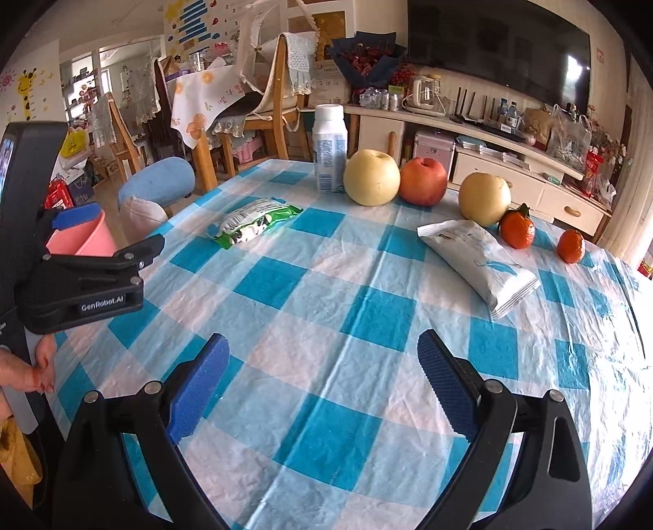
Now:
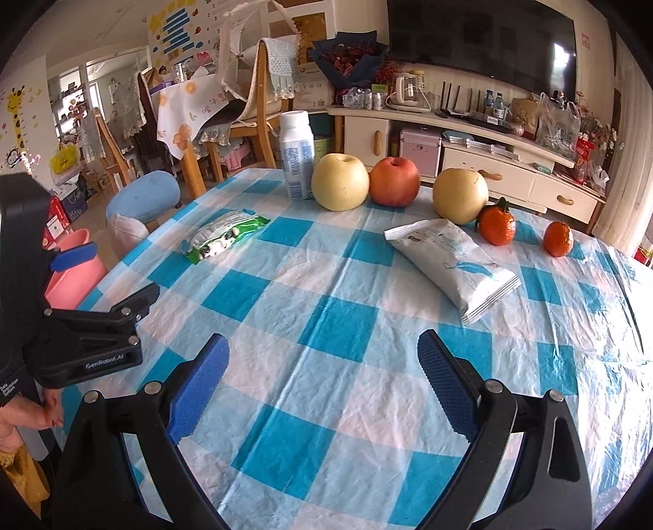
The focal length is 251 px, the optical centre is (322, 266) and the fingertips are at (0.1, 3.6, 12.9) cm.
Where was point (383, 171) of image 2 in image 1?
[413, 170]
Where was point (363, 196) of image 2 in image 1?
[393, 193]
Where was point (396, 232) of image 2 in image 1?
[428, 229]
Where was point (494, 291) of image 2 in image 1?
[519, 289]
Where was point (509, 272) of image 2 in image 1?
[531, 273]
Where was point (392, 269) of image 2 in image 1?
[425, 264]
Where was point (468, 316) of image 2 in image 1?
[497, 311]
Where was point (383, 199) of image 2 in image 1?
[412, 197]
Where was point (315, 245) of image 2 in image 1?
[349, 237]
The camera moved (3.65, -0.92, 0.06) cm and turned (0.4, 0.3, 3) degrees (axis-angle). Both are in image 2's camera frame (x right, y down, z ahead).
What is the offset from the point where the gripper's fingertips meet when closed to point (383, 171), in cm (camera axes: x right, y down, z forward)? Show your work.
Same point in image 1: (413, 170)
Lens distortion: too large to triangulate
Depth by eye ≈ 31.5 cm
Right of the camera ≈ 8.2 cm
Down from the camera ≈ -12.9 cm
From the fingertips = (right, down, depth) - fingertips = (8.2, -12.9, 31.5) - (0.1, 3.6, 12.9) = (8.1, -16.5, 18.6) cm
Between the fingers? no
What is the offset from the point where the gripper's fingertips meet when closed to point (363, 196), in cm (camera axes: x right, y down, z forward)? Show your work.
Same point in image 1: (393, 193)
Lens distortion: too large to triangulate
Depth by eye ≈ 32.1 cm
Right of the camera ≈ 5.4 cm
Down from the camera ≈ -9.3 cm
From the fingertips = (right, down, depth) - fingertips = (5.4, -9.3, 32.1) - (0.1, 3.6, 12.9) = (5.3, -12.9, 19.2) cm
Between the fingers? no
